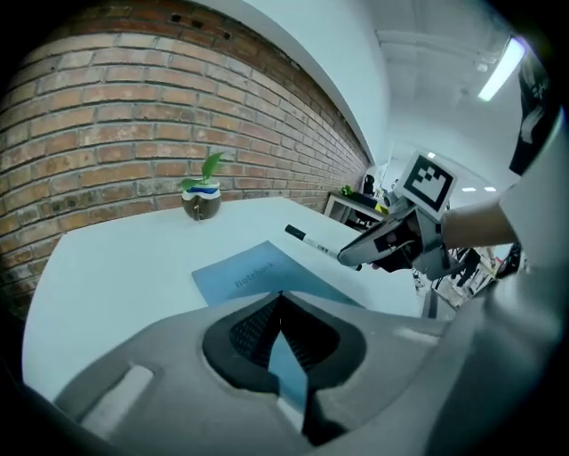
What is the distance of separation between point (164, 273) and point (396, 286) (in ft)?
1.453

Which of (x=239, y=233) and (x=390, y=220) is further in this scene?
(x=239, y=233)

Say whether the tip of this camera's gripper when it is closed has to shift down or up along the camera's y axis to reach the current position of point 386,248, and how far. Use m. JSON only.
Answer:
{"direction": "up", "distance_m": 0.023}

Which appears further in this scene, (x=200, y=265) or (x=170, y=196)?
(x=170, y=196)

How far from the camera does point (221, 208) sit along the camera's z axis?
0.391 meters

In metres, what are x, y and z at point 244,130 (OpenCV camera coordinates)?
(-0.151, -0.388, 0.471)

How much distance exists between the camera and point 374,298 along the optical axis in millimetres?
196

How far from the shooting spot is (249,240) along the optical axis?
0.283m

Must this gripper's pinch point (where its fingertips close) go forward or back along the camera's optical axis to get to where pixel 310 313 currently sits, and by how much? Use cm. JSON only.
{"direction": "back", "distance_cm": 4.0}

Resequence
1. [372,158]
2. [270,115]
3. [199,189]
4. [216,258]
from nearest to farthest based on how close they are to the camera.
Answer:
[216,258] < [199,189] < [270,115] < [372,158]

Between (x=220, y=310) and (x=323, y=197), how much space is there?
138.1 centimetres

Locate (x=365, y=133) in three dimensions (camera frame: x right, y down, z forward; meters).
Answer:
(0.917, -1.001, 1.143)

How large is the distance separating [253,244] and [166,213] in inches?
10.26

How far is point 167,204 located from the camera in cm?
38.7

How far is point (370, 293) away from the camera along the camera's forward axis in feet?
0.681

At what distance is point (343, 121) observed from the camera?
97.8 centimetres

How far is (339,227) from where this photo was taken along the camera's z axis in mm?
465

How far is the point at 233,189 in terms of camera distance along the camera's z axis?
57.0 centimetres

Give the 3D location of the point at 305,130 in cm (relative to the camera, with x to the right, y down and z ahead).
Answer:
(14.9, -58.2, 71.7)

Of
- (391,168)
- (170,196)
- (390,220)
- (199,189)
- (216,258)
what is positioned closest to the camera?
(390,220)

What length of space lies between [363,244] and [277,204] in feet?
1.358

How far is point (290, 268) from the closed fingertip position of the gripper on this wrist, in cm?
11.0

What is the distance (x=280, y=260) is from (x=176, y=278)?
0.165 metres

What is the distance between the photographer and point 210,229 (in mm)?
282

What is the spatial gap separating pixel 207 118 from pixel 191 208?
1.124 feet

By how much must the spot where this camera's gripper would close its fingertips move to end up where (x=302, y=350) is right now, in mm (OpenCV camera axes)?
(8, 36, -35)

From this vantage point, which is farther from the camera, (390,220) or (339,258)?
(339,258)
